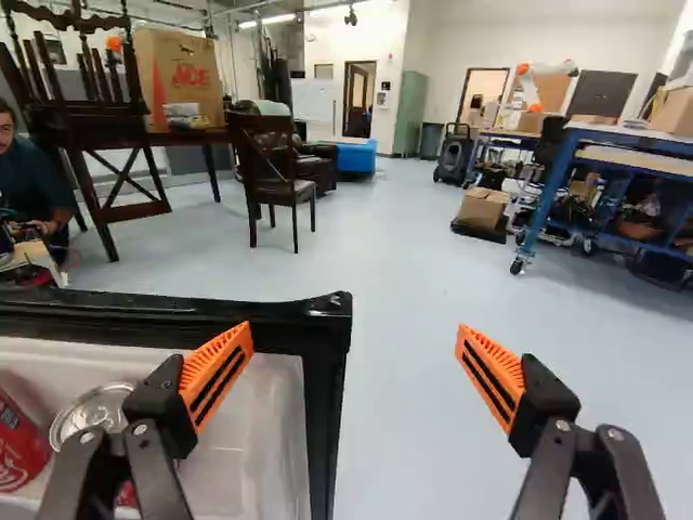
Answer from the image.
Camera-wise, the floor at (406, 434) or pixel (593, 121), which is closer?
The floor at (406, 434).
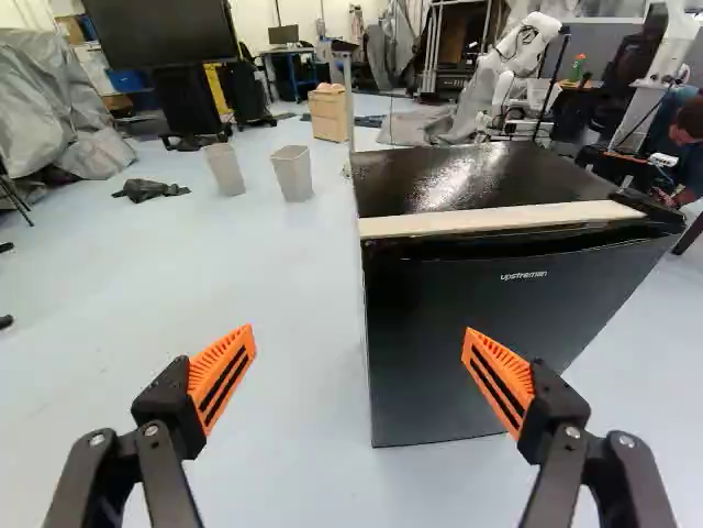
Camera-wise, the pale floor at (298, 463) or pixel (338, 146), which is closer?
The pale floor at (298, 463).
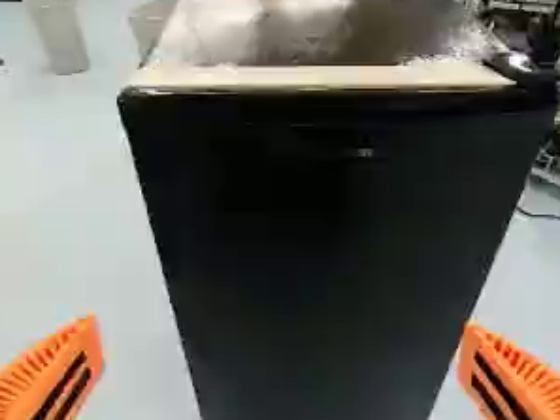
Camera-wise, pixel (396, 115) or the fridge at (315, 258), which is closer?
Pixel (396, 115).
